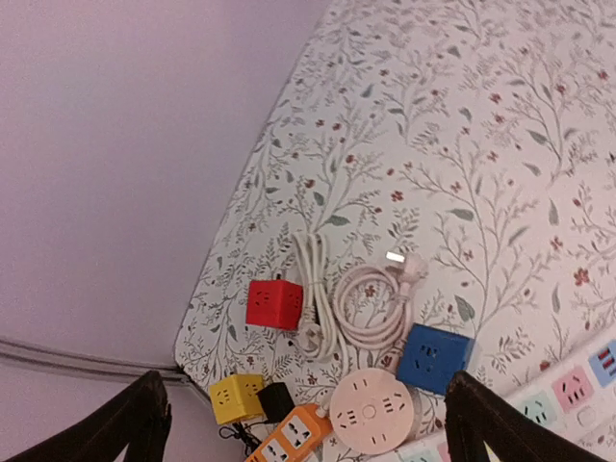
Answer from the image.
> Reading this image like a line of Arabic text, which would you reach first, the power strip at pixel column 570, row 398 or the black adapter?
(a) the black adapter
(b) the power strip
(b)
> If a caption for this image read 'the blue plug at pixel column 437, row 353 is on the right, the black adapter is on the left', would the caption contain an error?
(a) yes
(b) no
(b)
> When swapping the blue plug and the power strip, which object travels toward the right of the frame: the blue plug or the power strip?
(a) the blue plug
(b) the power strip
(a)
